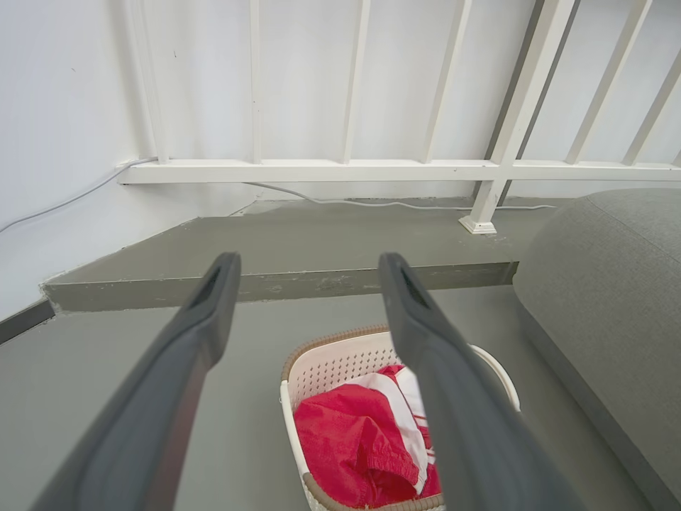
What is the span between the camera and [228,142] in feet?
2.778

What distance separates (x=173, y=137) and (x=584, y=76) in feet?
3.508

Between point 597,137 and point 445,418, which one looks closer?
point 445,418

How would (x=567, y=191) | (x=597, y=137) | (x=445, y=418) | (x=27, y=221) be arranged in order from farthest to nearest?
(x=567, y=191) → (x=597, y=137) → (x=27, y=221) → (x=445, y=418)

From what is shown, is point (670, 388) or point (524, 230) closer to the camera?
point (670, 388)

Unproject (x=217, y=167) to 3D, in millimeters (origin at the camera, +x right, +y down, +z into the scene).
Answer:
(-253, -182, 688)

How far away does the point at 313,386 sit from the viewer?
0.526 metres

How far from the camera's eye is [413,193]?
43.31 inches

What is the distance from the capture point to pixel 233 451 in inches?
19.88

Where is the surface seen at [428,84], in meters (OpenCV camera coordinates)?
(0.241, -0.468, 0.964)

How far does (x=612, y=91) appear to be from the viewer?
0.830 meters

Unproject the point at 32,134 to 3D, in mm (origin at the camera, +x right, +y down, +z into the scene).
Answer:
(-494, -195, 484)

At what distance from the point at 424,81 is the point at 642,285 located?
0.719 meters

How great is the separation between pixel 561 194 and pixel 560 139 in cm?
19.8

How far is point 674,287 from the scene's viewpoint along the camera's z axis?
0.457 m

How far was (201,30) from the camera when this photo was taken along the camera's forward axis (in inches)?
26.01

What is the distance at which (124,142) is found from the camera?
62.3 centimetres

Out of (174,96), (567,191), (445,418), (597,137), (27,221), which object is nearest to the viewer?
(445,418)

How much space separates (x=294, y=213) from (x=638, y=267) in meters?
0.690

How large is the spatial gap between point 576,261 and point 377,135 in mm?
621

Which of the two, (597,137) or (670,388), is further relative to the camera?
(597,137)

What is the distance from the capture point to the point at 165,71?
637 millimetres

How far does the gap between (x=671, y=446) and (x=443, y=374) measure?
22.10 inches
